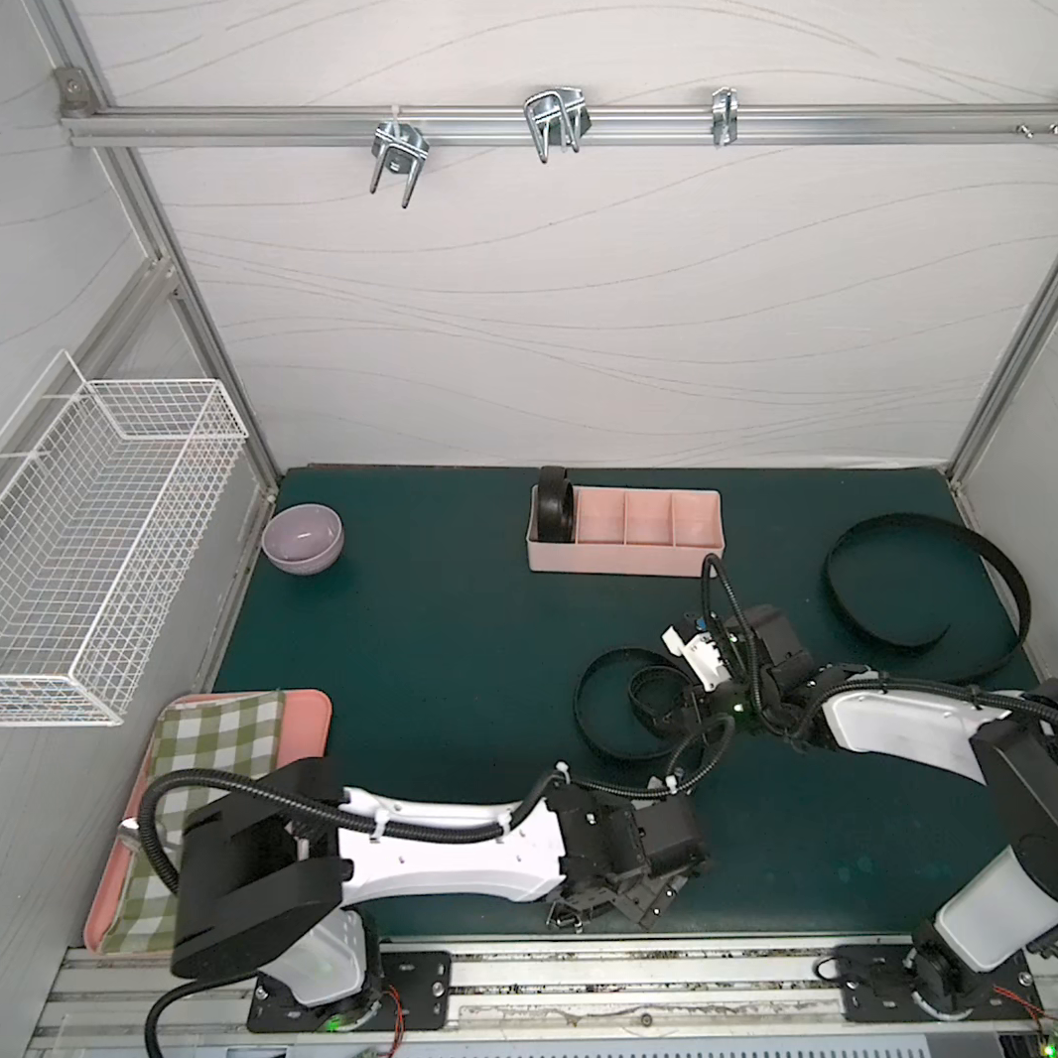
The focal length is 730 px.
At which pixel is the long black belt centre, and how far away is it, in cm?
(555, 504), 102.9 cm
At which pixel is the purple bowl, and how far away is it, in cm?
(302, 539), 109.9 cm
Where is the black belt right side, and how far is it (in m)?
(1014, 581), 1.078 m
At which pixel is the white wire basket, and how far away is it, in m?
(52, 578), 0.701 m
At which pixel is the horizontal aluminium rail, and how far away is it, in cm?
(77, 122), 77.8 cm
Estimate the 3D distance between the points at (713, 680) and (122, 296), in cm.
84.1
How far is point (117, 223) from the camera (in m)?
0.882
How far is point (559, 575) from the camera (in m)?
1.102
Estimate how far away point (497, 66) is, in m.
0.792
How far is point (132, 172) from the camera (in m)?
0.853
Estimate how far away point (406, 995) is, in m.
0.744
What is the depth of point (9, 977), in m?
0.694
